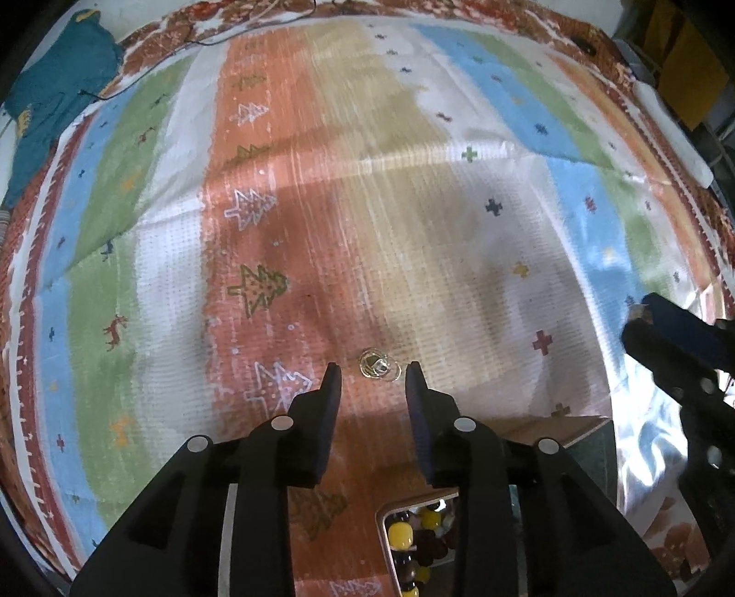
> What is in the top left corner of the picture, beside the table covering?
It is a crumpled piece of teal fabric.
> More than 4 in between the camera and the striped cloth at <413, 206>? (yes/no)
Yes.
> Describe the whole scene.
Two dark gripper fingers reach over a colorful striped cloth with festive prints, with a small shiny wire-like object lying near their tips. An open container holding yellow and dark rounded pieces sits at the bottom, partly hidden by the gripper. A patterned reddish-brown fabric shows around the edges of the cloth.
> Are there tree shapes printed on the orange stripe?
Yes, the orange stripe has tree shapes printed along it.
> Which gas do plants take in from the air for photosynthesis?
Carbon dioxide
